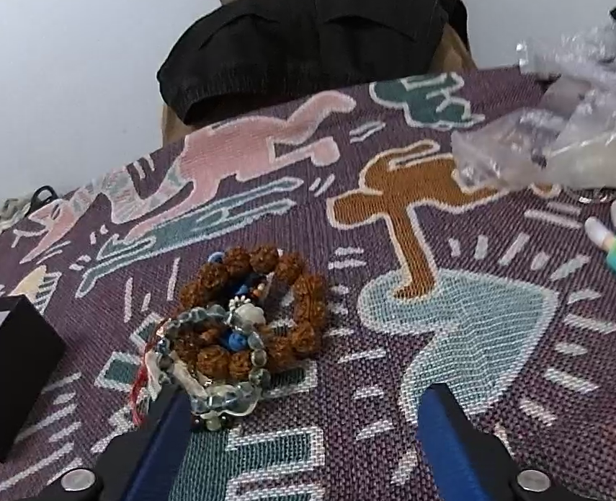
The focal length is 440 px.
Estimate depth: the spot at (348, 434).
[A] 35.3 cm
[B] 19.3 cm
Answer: B
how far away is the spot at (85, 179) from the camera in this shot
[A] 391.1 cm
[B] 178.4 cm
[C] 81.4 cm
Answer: B
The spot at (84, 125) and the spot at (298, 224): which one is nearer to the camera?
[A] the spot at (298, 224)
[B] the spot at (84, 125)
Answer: A
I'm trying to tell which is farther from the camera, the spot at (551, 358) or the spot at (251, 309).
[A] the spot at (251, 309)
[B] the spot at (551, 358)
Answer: A
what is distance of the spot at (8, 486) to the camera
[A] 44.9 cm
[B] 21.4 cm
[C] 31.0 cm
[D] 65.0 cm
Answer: B
